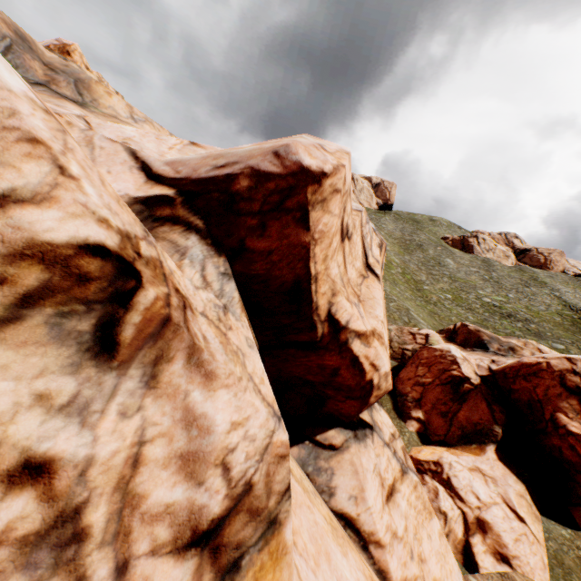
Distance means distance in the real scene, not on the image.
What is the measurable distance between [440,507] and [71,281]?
1559 centimetres

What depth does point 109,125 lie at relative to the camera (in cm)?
922

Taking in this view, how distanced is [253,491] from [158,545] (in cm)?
152

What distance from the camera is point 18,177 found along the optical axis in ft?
10.6

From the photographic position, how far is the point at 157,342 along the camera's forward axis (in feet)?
13.3

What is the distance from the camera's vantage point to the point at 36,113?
3.78 metres

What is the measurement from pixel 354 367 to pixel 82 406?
6789 millimetres

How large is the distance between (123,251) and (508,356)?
30.0m

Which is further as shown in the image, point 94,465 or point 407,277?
point 407,277

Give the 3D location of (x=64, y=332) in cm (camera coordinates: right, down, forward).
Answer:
(-258, 48, 330)

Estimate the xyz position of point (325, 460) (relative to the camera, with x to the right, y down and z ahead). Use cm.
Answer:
(109, 531, 906)

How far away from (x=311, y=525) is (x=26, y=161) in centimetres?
771

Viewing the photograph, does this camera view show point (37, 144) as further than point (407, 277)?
No

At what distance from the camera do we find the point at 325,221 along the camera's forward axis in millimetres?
6984

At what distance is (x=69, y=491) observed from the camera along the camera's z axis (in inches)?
128

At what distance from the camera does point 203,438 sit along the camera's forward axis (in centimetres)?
439

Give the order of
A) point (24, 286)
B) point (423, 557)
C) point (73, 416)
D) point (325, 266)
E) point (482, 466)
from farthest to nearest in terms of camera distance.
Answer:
1. point (482, 466)
2. point (423, 557)
3. point (325, 266)
4. point (73, 416)
5. point (24, 286)

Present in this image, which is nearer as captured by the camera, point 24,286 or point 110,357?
point 24,286

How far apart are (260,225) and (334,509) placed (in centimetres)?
853

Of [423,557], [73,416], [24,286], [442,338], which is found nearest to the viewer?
[24,286]

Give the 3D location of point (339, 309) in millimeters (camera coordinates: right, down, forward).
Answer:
(1373, 517, 8062)

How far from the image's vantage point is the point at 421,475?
13.9 meters

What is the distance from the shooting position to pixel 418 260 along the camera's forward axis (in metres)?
57.9
